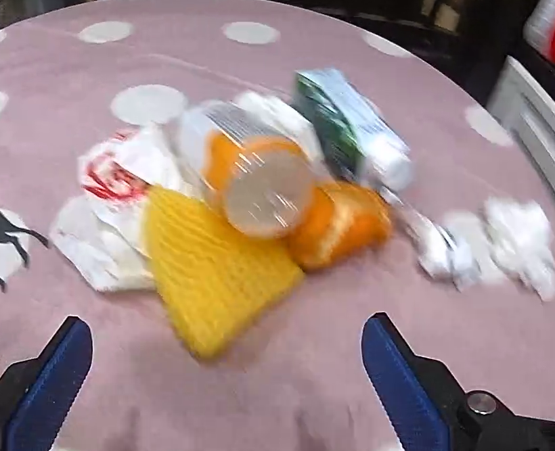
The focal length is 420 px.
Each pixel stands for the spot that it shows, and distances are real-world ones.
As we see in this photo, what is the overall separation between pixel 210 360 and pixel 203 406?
2.8cm

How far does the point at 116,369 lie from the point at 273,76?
1.095 ft

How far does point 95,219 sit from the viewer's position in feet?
0.838

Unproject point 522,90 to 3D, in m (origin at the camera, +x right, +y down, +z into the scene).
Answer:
(0.412, -0.215, 0.575)

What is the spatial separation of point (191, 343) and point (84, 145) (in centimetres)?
20.8

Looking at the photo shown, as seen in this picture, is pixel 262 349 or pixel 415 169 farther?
pixel 415 169

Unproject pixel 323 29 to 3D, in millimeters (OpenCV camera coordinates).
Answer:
(69, -268, 527)

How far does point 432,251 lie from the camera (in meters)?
0.274

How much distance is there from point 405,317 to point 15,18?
36.07 inches

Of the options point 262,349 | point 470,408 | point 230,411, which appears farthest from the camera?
point 262,349

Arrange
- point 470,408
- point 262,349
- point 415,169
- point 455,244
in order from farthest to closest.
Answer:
point 415,169 → point 455,244 → point 262,349 → point 470,408

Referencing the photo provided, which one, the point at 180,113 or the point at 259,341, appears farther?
the point at 180,113

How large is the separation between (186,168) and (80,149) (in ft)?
0.410

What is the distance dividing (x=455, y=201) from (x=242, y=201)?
0.219 m

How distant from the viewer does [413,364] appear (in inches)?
3.67

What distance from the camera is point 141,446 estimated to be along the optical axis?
7.38 inches

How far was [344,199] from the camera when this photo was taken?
26.6 centimetres

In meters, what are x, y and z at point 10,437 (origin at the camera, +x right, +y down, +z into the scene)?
(-0.051, 0.043, 0.061)

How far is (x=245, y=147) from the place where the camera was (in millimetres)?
206

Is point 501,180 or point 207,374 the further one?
point 501,180

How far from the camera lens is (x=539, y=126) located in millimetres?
549

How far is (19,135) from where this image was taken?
317 millimetres

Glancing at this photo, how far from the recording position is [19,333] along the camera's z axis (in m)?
0.211
